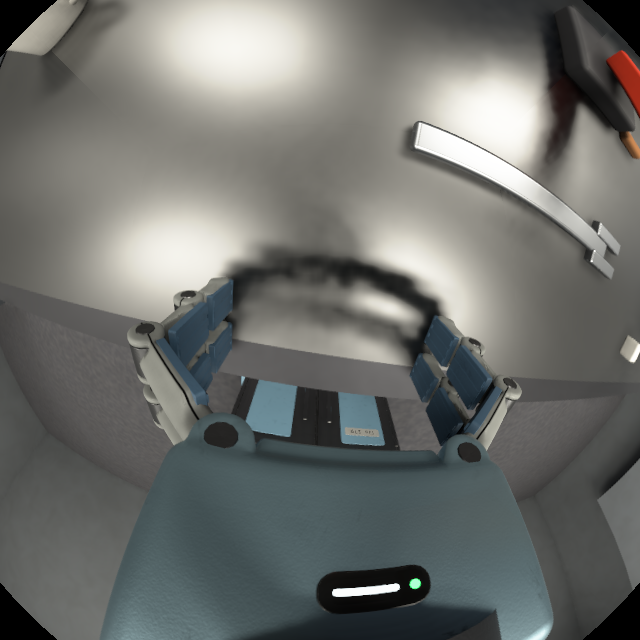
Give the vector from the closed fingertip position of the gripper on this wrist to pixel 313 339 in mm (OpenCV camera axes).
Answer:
(-10, 4, 3)

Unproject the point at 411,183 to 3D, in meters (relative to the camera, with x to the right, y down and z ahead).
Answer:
(0.047, -0.070, 0.109)

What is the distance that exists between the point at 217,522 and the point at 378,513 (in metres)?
0.028

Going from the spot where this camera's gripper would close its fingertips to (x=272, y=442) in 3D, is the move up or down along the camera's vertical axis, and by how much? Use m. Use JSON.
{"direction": "down", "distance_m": 0.021}

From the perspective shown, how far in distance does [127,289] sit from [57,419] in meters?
3.652

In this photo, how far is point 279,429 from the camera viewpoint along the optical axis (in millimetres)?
493

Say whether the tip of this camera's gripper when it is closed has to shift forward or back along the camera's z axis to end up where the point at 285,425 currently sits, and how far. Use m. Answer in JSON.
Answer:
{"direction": "forward", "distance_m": 0.358}

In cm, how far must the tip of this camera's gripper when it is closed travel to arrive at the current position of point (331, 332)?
0.0

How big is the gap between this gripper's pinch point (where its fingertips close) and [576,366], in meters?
0.278

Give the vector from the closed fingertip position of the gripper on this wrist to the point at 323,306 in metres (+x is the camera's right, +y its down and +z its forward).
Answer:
(-0.004, -0.015, -0.007)

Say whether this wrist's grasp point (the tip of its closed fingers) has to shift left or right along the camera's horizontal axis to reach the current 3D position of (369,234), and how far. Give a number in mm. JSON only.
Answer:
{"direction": "right", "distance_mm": 19}

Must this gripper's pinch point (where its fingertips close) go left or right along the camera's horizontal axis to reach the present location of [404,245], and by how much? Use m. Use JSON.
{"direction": "right", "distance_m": 0.039}

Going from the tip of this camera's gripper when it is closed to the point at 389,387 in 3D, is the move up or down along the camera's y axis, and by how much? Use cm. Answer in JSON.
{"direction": "down", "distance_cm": 4.1}

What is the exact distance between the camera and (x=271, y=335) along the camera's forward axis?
5.92 inches

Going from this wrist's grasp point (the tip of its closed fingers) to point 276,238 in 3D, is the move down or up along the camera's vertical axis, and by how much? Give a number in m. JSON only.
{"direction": "up", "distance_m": 0.050}

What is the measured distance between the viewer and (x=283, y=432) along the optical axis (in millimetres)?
488

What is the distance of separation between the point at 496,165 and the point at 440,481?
14.6 cm

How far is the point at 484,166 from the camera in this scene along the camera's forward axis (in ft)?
0.308

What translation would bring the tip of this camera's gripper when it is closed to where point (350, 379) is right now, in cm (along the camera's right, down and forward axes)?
(1.4, 3.3, 1.6)

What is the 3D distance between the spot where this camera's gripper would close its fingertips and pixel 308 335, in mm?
14
